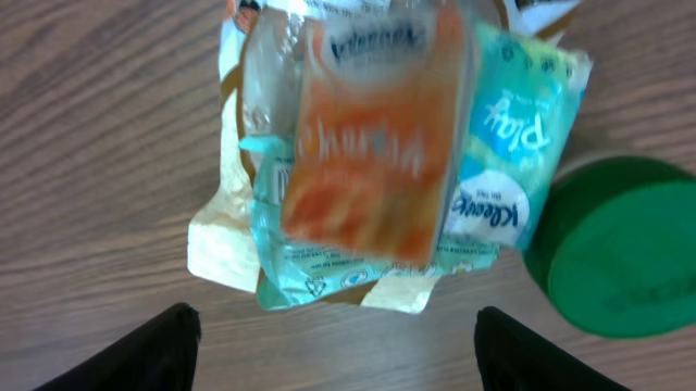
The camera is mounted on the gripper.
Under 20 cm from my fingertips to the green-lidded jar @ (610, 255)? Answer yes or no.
Yes
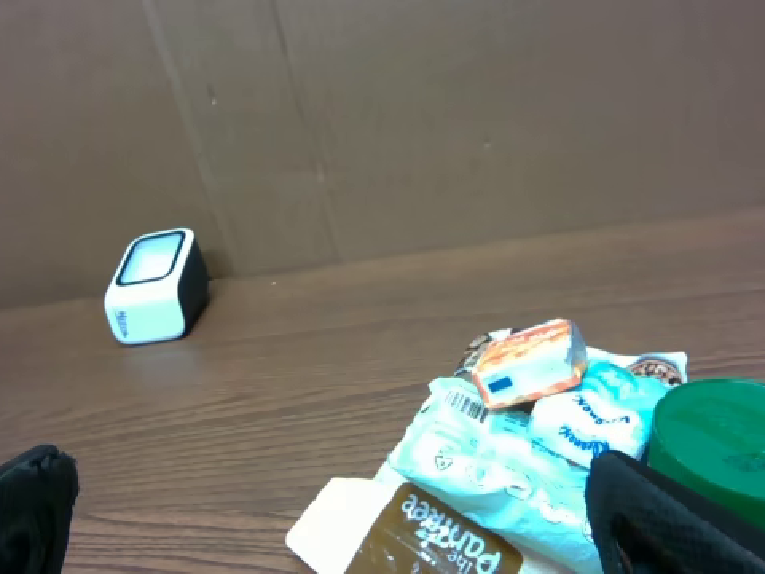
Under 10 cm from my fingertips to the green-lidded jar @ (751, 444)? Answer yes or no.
No
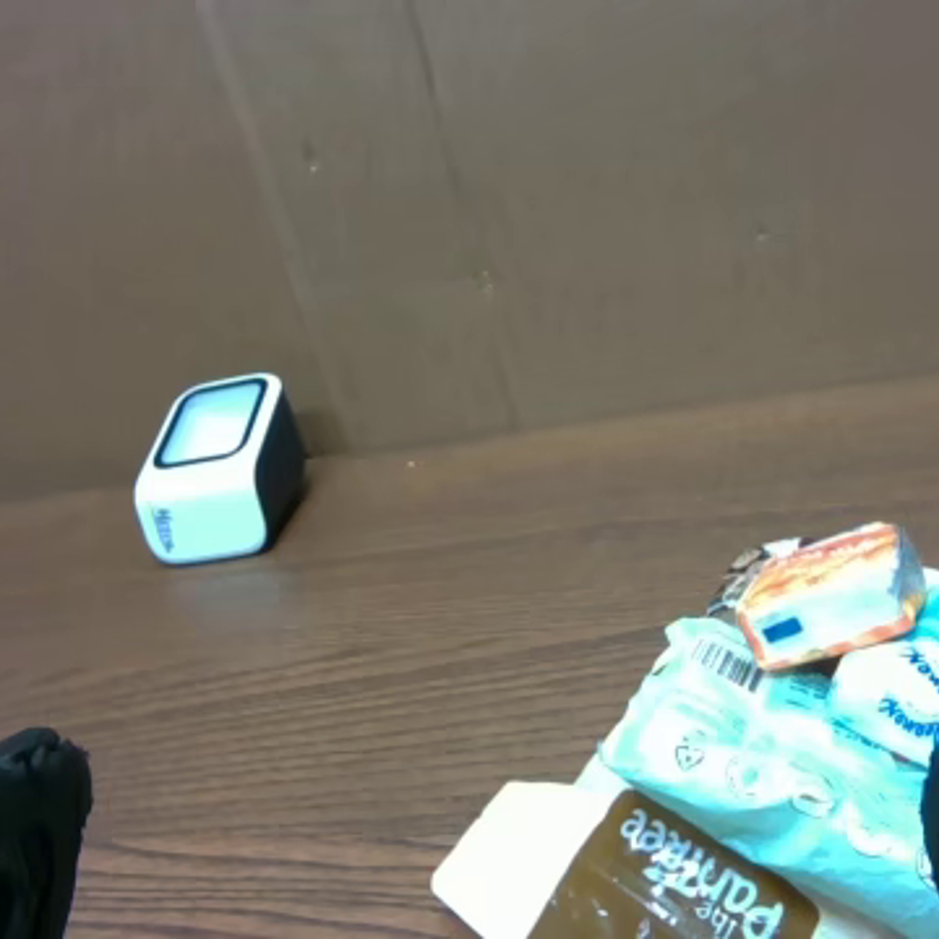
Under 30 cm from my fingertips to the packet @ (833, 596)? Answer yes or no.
Yes
